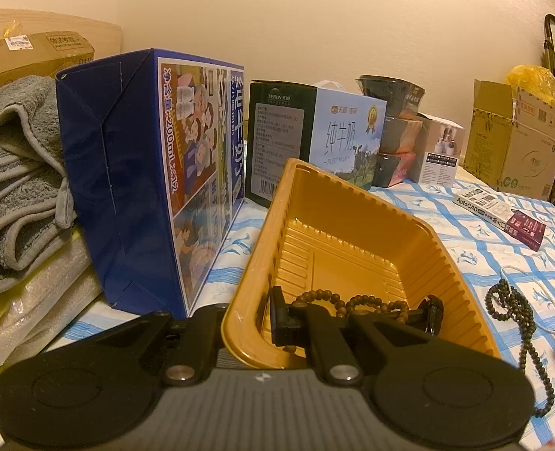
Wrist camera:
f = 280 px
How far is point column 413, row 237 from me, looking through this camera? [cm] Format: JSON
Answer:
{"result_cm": 32.9}
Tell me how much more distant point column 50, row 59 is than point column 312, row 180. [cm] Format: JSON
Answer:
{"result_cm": 6.4}
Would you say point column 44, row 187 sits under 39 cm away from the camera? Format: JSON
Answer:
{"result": true}
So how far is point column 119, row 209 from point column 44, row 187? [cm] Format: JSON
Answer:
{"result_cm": 7.2}
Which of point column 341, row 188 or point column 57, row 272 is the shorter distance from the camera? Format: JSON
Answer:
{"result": "point column 57, row 272"}
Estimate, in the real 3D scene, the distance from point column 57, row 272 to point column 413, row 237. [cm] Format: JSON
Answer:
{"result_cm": 38.3}
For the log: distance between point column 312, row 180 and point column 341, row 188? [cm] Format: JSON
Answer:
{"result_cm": 3.6}
